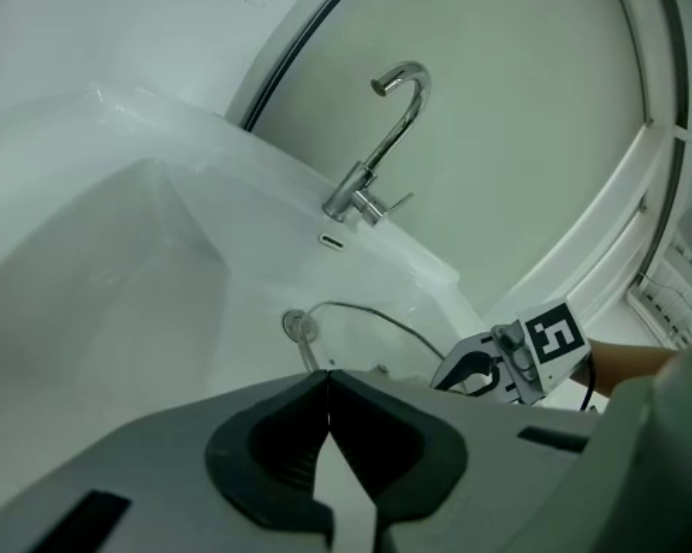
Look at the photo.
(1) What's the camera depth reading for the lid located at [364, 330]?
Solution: Close to 43.3 centimetres.
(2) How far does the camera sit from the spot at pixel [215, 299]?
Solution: Its depth is about 26.5 centimetres.
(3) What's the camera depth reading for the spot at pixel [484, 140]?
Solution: That's 55.3 centimetres.
